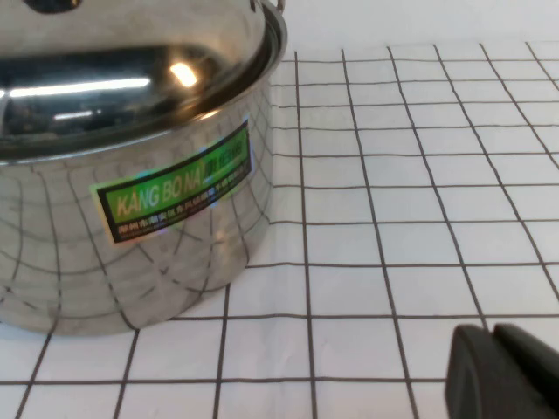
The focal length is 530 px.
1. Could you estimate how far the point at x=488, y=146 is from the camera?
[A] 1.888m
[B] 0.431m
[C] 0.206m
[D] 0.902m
[B] 0.431m
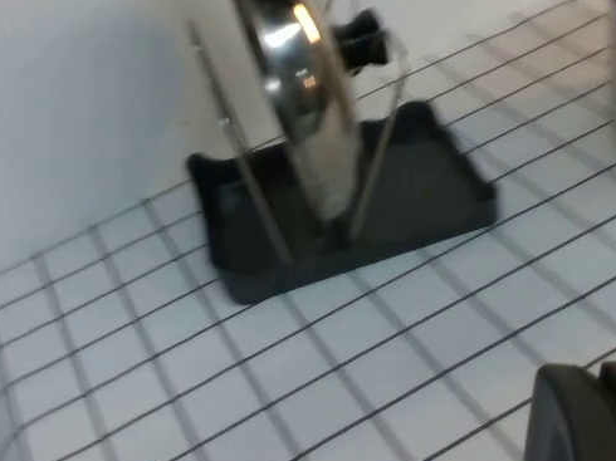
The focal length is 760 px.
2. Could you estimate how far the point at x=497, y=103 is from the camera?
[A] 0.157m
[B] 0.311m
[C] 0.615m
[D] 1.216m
[C] 0.615m
